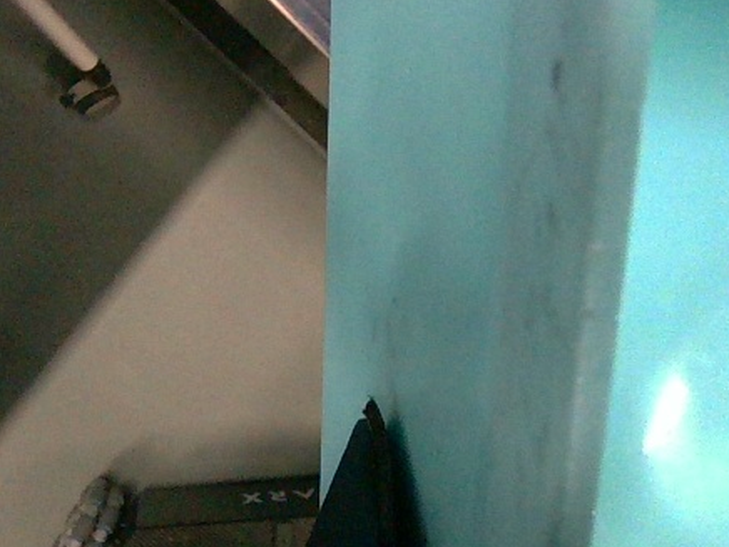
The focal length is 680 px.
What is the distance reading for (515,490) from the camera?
0.190ft

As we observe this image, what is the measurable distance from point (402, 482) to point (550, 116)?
52mm

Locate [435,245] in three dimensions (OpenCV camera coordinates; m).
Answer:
(0.008, -0.003, 0.079)

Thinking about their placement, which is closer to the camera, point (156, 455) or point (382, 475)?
point (382, 475)

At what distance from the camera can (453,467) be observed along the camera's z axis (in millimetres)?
70

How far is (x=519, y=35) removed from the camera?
5.8cm

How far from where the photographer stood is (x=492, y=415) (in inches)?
2.43

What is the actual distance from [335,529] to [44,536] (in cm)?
103.9

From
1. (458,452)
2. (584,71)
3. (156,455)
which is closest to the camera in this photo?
(584,71)

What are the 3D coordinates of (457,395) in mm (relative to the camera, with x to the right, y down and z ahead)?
(10, 13, 70)

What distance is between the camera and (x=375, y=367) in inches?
4.13

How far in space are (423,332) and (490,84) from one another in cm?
3.1

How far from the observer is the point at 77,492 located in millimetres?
946

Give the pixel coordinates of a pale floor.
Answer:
[119,382]

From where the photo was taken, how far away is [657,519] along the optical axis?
6.25 inches

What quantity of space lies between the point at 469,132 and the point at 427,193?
1.3 cm

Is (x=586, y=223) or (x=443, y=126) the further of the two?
(x=443, y=126)

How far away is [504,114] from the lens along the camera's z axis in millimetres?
62
